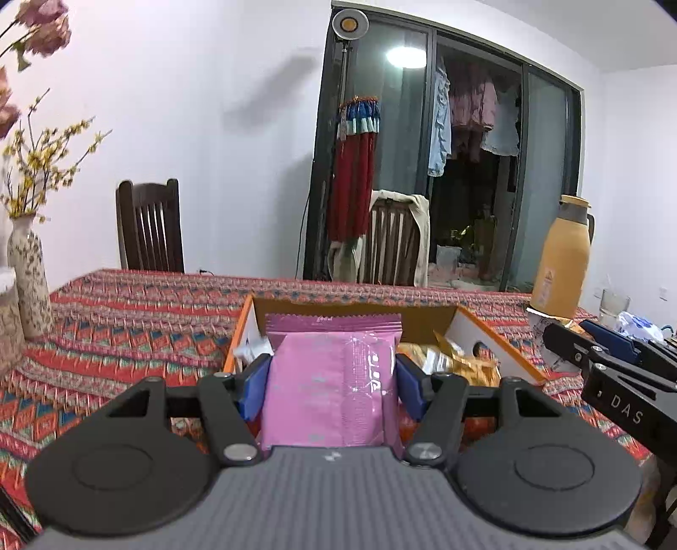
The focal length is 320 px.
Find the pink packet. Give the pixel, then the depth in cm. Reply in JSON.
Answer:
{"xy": [334, 381], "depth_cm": 12.9}

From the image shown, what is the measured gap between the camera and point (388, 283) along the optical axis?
180.3 cm

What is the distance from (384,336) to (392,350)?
0.055 feet

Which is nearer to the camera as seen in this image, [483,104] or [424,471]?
[424,471]

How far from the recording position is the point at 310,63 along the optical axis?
1657mm

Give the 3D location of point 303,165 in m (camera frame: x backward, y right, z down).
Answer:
(-1.857, -0.193, -0.722)

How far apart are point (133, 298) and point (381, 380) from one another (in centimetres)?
58.1

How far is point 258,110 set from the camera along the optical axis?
1.70 meters

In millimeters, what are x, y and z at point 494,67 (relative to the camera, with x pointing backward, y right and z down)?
(-2088, 1445, -1939)

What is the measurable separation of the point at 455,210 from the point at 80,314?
3901 mm

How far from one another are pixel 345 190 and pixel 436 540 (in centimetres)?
160.0

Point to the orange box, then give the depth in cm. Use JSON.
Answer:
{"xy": [499, 339], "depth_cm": 36.9}

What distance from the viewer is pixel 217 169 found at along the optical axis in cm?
171.0

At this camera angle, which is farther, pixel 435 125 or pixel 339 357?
pixel 435 125

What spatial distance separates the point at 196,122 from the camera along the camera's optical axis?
125.9 cm

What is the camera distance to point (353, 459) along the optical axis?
0.06m

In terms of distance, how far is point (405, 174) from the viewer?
6.803ft

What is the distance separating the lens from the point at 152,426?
0.199 ft

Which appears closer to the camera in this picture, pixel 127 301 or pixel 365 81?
pixel 127 301
